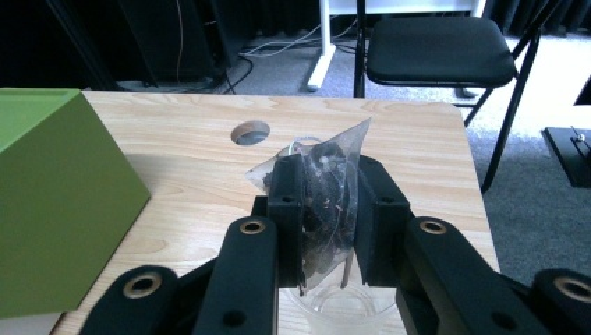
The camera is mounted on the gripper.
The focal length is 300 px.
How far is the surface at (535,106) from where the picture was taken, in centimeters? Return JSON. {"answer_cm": 129}
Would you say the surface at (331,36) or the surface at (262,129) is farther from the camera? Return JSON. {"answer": "surface at (331,36)"}
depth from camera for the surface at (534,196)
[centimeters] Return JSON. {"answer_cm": 98}
